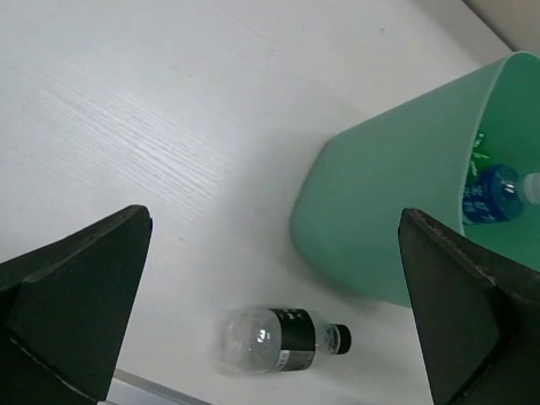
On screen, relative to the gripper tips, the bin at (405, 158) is higher.
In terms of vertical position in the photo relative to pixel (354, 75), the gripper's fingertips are further down.
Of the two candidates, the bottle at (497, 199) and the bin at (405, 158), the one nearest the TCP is the bin.
